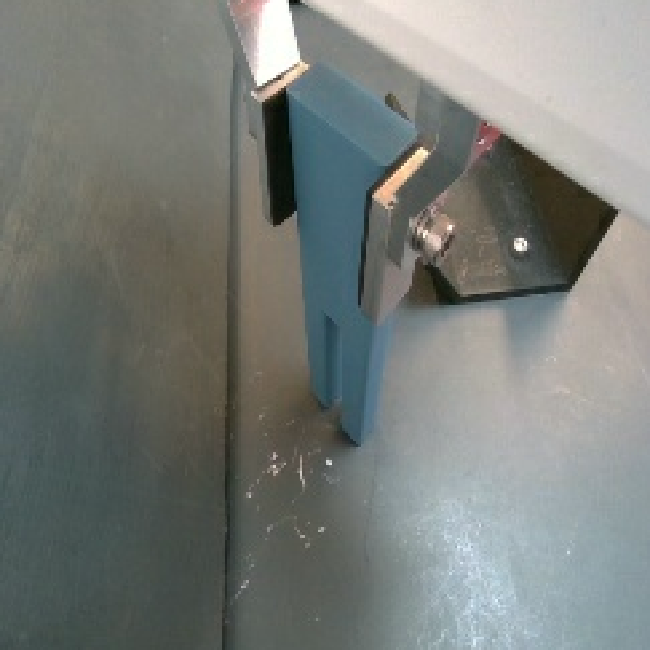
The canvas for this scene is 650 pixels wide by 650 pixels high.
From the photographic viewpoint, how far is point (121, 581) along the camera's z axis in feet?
0.541

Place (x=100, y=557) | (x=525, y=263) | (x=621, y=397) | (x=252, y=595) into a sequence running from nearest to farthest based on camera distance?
1. (x=100, y=557)
2. (x=252, y=595)
3. (x=621, y=397)
4. (x=525, y=263)

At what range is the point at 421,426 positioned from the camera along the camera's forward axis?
9.38 inches

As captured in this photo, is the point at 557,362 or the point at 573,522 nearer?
the point at 573,522

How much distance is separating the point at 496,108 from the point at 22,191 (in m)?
0.212

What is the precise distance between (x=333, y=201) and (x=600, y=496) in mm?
192

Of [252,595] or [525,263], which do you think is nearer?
[252,595]

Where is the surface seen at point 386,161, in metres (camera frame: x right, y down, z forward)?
(0.017, -0.033, 0.113)

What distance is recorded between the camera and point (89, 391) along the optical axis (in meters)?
0.182

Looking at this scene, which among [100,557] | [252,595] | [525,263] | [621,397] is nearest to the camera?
[100,557]

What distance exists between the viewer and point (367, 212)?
119mm

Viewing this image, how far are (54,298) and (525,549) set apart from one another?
244mm

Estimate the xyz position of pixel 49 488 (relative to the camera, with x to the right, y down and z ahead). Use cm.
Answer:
(-10.8, 4.8, 15.9)

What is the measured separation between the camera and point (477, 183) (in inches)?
12.05

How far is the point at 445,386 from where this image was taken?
0.248m

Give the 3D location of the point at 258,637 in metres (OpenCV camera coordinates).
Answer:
(-0.032, 0.112, 0.196)

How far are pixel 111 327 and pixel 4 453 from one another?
0.062m

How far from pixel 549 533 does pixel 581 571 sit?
1.8cm

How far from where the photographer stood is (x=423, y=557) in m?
0.210

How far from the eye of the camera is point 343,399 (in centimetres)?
21.1

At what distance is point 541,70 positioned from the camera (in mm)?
64

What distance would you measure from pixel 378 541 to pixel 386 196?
0.493 feet
